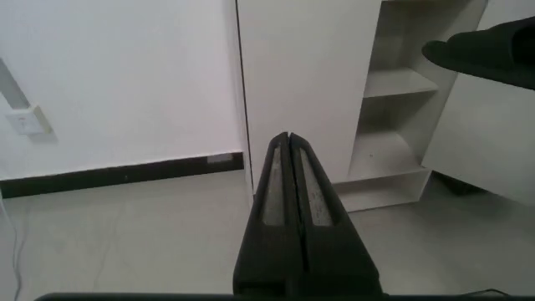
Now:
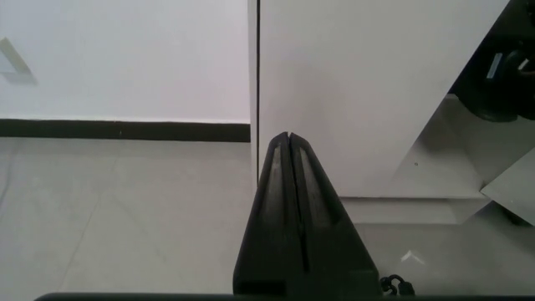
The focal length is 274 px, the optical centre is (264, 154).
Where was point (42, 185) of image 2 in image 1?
[59, 230]
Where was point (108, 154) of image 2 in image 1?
[117, 196]
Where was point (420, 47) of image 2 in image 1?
[340, 59]
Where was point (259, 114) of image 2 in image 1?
[250, 119]
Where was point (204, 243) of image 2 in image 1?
[215, 250]
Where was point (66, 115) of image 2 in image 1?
[79, 167]
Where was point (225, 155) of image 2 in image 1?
[219, 180]
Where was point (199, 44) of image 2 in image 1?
[192, 91]
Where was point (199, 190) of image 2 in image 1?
[203, 210]
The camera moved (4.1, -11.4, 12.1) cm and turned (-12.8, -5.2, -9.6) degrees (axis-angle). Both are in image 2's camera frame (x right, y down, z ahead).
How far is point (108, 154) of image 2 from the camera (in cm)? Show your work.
Same point in image 1: (117, 196)
Lens distortion: small
Corrected for the turn = (117, 196) rotated by (12.8, 5.2, 9.6) degrees = (148, 112)
Disparity in y = 112 - 154 = -42 px
Pixels from centre = 112 - 154 = -42 px
Depth = (focal length * move down - pixels from centre * move ahead) / disparity = (274 * (-11.4) - (-42) * 12.1) / (-42) = (-3123.6 - (-508.2)) / (-42) = -2615.4 / (-42) = 62.3 cm
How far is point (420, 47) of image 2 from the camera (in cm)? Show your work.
Same point in image 1: (340, 59)
Lens distortion: small
Corrected for the turn = (340, 59) rotated by (12.8, 5.2, 9.6) degrees = (400, -2)
Disparity in y = -2 - 47 = -49 px
Pixels from centre = -2 - 154 = -156 px
Depth = (focal length * move down - pixels from centre * move ahead) / disparity = (274 * (-11.4) - (-156) * 12.1) / (-49) = (-3123.6 - (-1887.6)) / (-49) = -1236 / (-49) = 25.2 cm
